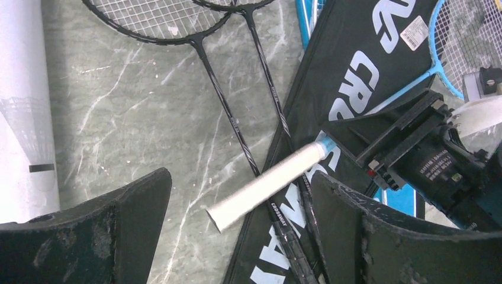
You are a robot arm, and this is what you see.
**After a quarter turn clockwise of the image, which of the black racket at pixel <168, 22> or the white grip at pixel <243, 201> lies closer to the left edge?**
the white grip

**To set a sponge in the same half of the image as the black racket, should the robot put it in the left or right half?**
left

**Would turning the camera to the left make the black racket drift toward the edge of the frame?**
no

**Of the two upright gridlines in a rule-of-thirds overlay, which one, left or right, is more distant from the black cover at pixel <347, 36>?**
left

**Treating the picture as a map oriented with south at the top, which is further south: the white grip or the black racket?**
the black racket

